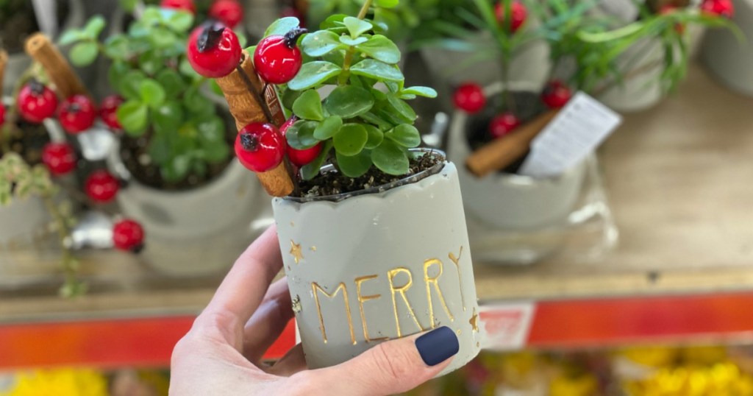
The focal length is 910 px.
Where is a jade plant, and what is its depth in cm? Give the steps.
Position in the image: (159, 90)
Opposite edges: (100, 17), (207, 172)
Span in the image = sqrt((207 - 100)**2 + (172 - 17)**2) = 188 px
Actual span ~ 11.0 cm
Distance = focal length * actual span / span in the image = 910 * 11.0 / 188 = 53.2 cm
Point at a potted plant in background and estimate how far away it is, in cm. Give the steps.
Position in the image: (170, 145)
Opposite edges: (130, 25), (214, 269)
Span in the image = sqrt((214 - 130)**2 + (269 - 25)**2) = 258 px
Actual span ~ 15.9 cm
Distance = focal length * actual span / span in the image = 910 * 15.9 / 258 = 56.1 cm
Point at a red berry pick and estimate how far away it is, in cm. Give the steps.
Position in the image: (213, 50)
Opposite edges: (201, 25), (225, 74)
Span in the image = sqrt((225 - 201)**2 + (74 - 25)**2) = 55 px
Actual span ~ 2.0 cm
Distance = focal length * actual span / span in the image = 910 * 2.0 / 55 = 33.1 cm
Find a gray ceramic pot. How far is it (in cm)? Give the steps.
Position in the image: (379, 268)
Opposite edges: (287, 283), (470, 252)
Span in the image = sqrt((470 - 287)**2 + (283 - 252)**2) = 186 px
Actual span ~ 7.7 cm
Distance = focal length * actual span / span in the image = 910 * 7.7 / 186 = 37.7 cm
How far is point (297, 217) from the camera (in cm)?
37.3
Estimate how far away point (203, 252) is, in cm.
60.2
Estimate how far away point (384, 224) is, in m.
0.37
